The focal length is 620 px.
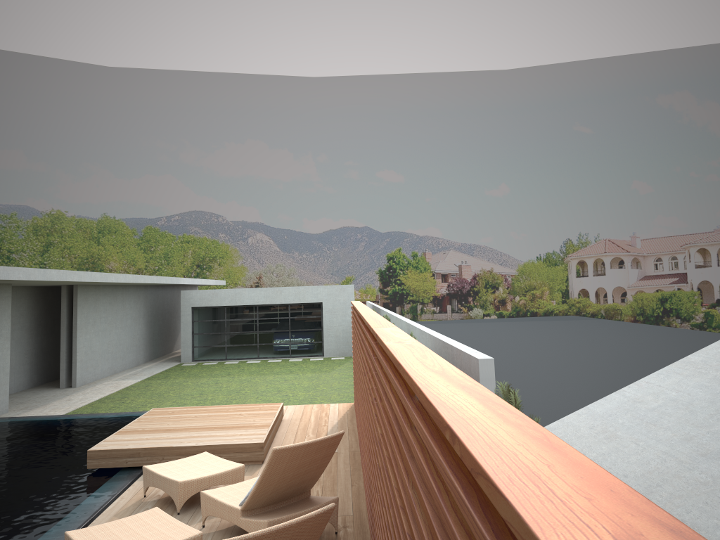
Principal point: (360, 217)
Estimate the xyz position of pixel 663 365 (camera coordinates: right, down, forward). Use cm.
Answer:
(1075, 525, 2202)

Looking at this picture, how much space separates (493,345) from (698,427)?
23150 mm

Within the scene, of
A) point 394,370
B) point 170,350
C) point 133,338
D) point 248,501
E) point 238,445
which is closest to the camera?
point 394,370

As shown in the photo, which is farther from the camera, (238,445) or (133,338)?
(133,338)

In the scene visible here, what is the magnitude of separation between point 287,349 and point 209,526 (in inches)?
761

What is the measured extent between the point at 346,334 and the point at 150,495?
1836cm

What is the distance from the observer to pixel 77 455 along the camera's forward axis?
7.81 meters

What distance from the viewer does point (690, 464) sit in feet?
25.0

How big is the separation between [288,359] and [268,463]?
1979cm

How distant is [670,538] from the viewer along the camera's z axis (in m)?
0.57

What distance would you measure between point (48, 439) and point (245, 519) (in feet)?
17.8

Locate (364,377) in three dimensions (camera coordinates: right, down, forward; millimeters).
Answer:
(38, 1339, 5222)

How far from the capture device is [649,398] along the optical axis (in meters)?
10.2

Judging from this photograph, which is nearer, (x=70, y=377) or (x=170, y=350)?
(x=70, y=377)

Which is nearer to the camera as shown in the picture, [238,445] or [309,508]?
[309,508]

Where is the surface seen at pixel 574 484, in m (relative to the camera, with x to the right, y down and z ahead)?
(0.25, 0.31, 0.73)

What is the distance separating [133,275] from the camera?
61.8 feet

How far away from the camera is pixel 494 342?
1302 inches

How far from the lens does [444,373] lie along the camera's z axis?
1670mm

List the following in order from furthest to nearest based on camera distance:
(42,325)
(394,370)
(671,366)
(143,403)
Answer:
(42,325) → (143,403) → (671,366) → (394,370)

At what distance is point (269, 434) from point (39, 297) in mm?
14276

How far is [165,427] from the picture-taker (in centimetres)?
812

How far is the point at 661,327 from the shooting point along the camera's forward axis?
38.8 m
